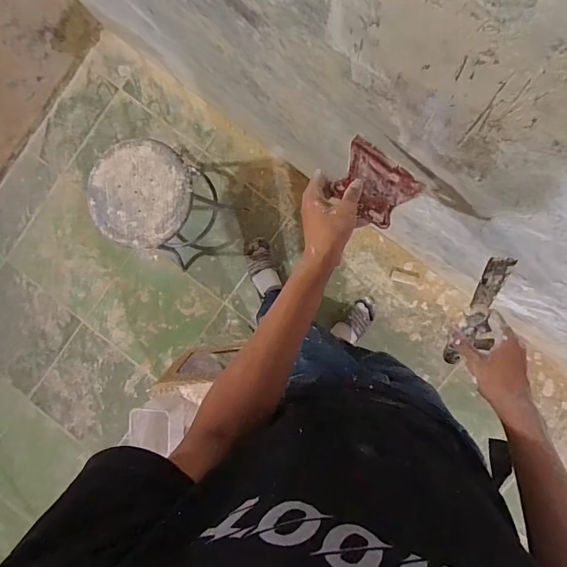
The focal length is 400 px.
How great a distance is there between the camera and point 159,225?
104.4 centimetres

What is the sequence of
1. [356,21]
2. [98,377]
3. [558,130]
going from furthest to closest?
[98,377] → [356,21] → [558,130]

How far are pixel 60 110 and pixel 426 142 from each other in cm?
154.1

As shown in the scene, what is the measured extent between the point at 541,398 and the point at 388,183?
1.320 m

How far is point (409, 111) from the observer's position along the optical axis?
470 mm

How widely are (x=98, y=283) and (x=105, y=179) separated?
2.329ft

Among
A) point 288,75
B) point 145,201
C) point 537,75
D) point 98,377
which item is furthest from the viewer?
point 98,377

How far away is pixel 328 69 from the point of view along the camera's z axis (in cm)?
51.4

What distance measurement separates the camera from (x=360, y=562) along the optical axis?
0.236 m

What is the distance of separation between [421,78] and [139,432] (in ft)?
3.527

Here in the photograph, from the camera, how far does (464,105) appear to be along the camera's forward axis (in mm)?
384

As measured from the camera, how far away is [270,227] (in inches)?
59.60

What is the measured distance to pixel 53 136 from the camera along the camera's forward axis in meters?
1.563

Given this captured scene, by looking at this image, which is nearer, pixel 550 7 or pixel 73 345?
pixel 550 7

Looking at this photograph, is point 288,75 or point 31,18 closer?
point 288,75

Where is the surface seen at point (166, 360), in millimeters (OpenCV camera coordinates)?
(-482, 318, 1641)

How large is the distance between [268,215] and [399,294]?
571mm

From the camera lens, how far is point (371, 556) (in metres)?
0.241

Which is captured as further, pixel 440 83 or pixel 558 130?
pixel 440 83

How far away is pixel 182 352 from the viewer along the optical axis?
5.350 feet

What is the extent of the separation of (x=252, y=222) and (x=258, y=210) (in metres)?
0.052

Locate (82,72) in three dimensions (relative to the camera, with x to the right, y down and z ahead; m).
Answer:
(-0.772, -0.807, 1.530)

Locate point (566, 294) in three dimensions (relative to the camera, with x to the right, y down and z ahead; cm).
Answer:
(49.1, 1.9, 69.4)
